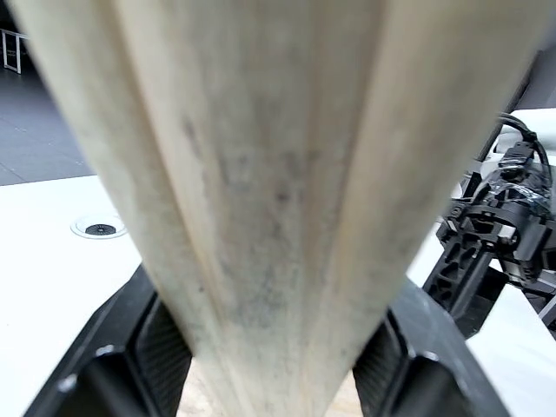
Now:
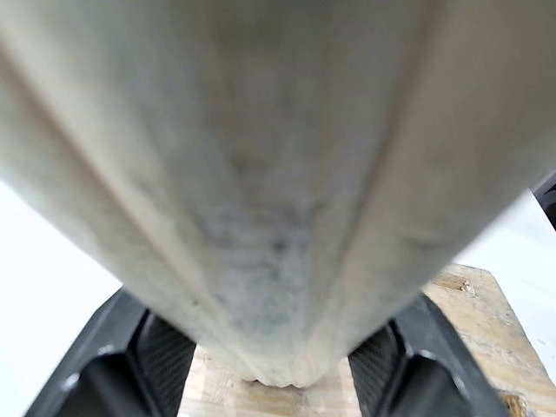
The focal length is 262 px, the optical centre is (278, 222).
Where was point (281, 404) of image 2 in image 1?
out of view
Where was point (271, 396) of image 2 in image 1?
out of view
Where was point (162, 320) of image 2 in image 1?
on the gripper
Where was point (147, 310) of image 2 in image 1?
on the gripper
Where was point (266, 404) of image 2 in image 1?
out of view
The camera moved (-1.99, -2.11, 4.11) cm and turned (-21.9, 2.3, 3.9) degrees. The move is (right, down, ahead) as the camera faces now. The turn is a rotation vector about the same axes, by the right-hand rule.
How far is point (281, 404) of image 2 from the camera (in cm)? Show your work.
In image 1: out of view, so can't triangulate
Depth by eye ≈ 9.6 cm
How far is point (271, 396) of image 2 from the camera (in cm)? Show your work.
In image 1: out of view, so can't triangulate
Depth by eye ≈ 9.7 cm
